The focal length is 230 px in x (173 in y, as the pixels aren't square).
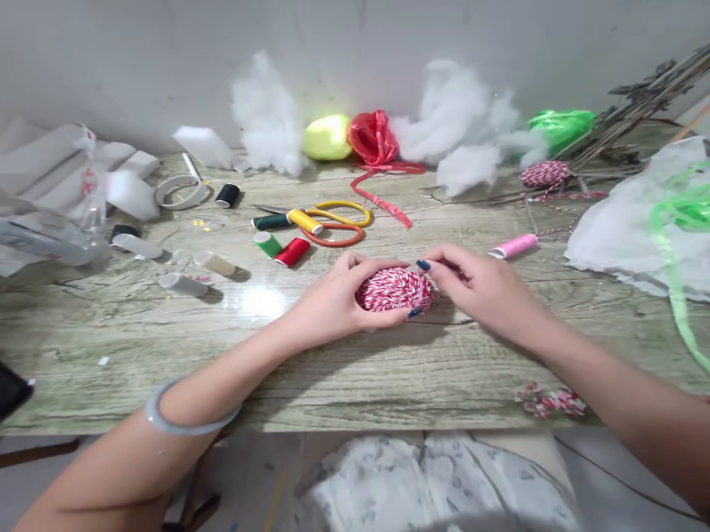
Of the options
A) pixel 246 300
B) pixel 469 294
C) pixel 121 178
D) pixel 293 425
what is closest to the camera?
pixel 469 294

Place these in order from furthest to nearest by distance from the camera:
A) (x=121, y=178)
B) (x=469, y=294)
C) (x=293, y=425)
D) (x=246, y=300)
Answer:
(x=121, y=178), (x=246, y=300), (x=293, y=425), (x=469, y=294)

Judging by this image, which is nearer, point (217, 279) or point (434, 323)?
point (434, 323)

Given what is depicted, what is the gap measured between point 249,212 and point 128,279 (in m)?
0.206

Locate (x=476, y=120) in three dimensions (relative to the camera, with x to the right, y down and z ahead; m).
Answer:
(0.175, -0.280, 0.330)

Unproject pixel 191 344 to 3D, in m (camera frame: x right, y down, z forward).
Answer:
(-0.187, 0.119, 0.269)

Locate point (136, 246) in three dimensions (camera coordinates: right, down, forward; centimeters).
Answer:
(-28.3, -3.4, 30.5)

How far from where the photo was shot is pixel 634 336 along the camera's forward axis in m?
0.240

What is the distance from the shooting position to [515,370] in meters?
0.232

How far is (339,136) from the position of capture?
0.385 m

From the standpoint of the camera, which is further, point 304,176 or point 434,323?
point 304,176

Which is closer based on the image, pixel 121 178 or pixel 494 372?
pixel 494 372

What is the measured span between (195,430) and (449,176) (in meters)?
0.454

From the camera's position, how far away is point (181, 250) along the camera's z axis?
0.343 metres

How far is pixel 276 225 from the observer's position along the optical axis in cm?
34.6

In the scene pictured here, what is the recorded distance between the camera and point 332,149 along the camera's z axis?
1.281ft

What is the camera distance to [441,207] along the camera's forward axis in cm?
35.5

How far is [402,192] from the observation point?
377 mm

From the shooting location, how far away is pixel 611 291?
0.267m

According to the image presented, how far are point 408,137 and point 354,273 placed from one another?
343 mm

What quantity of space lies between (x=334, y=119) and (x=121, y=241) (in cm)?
39.9

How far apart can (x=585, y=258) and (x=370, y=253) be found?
25.8cm

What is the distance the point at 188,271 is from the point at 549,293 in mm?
462
